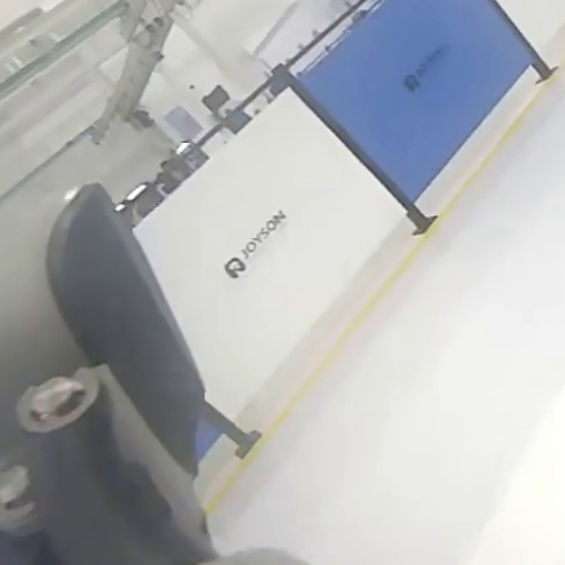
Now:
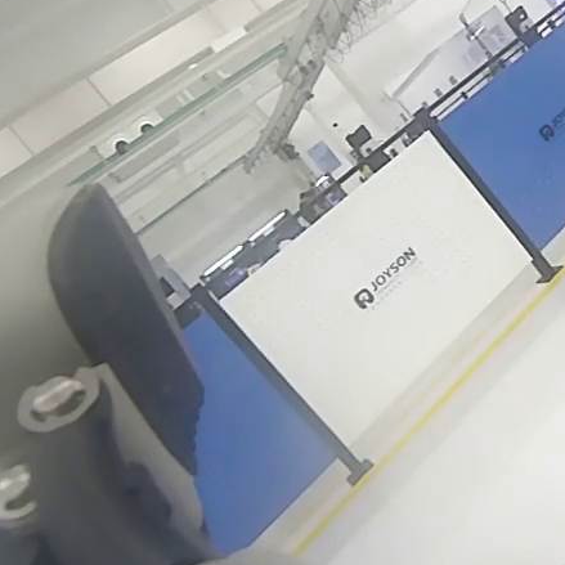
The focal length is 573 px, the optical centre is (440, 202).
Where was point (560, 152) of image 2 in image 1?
[426, 102]
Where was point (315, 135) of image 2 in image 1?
[171, 99]
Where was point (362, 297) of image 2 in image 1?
[233, 266]
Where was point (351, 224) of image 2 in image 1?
[216, 190]
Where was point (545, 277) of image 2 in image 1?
[420, 228]
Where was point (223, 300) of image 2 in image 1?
hidden
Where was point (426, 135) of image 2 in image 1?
[287, 92]
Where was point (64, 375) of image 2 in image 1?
on the gripper
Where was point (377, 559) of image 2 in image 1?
[273, 529]
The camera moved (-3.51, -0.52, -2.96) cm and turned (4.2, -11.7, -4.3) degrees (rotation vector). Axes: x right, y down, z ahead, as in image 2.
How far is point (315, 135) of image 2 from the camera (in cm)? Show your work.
Match in image 1: (171, 99)
Lens distortion: small
With the camera's turn undone = (171, 99) rotated by (-4.2, 11.7, 4.3) degrees = (311, 133)
Parallax in x = 311 - 315 = -4 px, too small to triangulate
Depth: about 458.7 cm
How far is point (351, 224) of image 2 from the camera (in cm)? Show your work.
Match in image 1: (216, 190)
Lens distortion: small
With the camera's turn undone = (216, 190) rotated by (-4.2, 11.7, 4.3) degrees = (342, 220)
Parallax in x = 342 - 351 = -9 px, too small to triangulate
Depth: about 266.0 cm
